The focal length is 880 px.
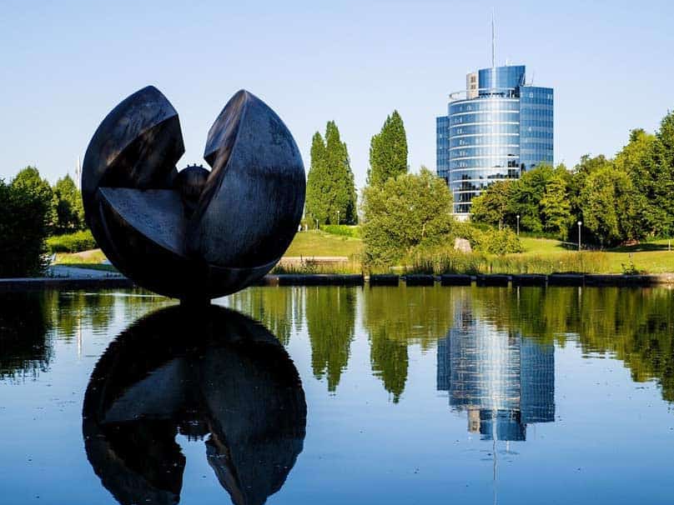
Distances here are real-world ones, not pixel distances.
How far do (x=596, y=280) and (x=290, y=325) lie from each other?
20.8m

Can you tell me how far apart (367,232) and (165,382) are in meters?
37.8

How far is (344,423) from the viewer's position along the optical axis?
9.35m

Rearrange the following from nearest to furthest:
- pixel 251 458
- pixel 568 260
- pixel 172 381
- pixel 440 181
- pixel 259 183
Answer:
pixel 251 458
pixel 172 381
pixel 259 183
pixel 568 260
pixel 440 181

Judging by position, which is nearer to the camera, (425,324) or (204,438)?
(204,438)

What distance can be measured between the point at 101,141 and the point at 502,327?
9331 mm

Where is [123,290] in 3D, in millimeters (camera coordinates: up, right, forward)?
(-1366, -7666, 31760)

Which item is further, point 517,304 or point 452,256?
point 452,256

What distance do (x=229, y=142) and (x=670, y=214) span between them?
49511mm

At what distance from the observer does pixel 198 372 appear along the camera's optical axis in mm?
12236

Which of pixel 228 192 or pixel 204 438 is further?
pixel 228 192

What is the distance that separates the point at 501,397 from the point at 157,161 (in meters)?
11.0

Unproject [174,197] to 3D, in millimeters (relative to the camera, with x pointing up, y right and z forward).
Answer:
(1231, -3600, 19594)

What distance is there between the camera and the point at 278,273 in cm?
3791

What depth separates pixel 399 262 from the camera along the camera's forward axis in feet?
152

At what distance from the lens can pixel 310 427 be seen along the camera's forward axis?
9117mm

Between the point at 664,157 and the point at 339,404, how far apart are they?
184ft

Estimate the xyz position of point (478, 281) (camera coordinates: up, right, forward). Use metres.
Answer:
(-1.21, 5.96, 36.97)

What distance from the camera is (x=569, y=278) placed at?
36.5 meters

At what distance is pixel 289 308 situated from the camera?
2364cm

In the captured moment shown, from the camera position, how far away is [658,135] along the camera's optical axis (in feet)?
206

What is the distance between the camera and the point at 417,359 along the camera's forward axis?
14.0m

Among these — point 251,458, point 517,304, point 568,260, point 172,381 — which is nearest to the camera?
point 251,458
